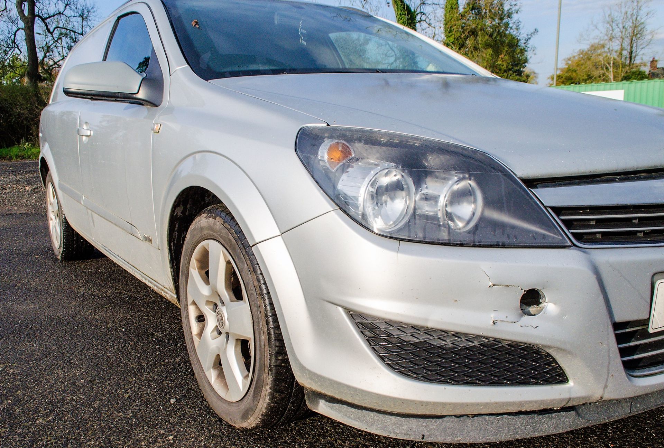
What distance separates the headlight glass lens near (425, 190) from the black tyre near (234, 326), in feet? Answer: About 2.0 ft.
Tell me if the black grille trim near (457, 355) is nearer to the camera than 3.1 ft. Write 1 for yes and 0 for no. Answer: 0
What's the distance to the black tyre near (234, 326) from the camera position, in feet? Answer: About 6.6 ft.
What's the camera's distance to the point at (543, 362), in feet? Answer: About 5.6 ft.
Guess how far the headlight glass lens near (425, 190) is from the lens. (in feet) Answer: About 5.6 ft.
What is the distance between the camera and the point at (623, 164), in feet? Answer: About 5.9 ft.
